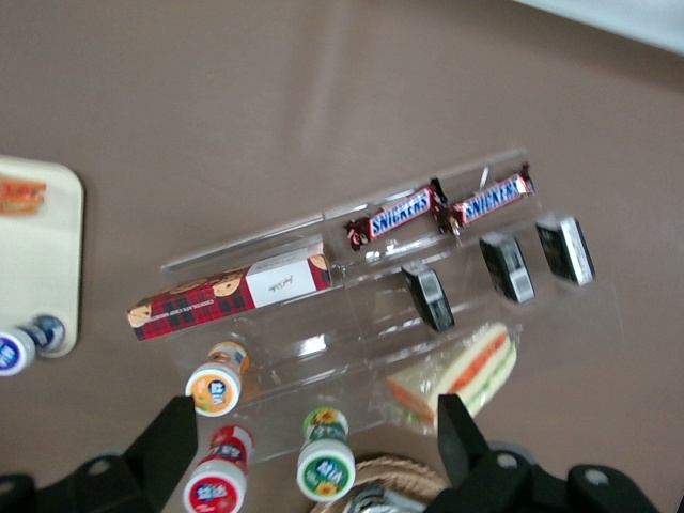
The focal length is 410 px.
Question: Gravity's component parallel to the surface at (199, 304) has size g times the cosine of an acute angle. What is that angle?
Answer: 89°

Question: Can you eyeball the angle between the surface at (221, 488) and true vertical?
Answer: 86°

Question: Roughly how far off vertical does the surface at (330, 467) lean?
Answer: 88°

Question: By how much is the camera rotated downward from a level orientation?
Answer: 81°

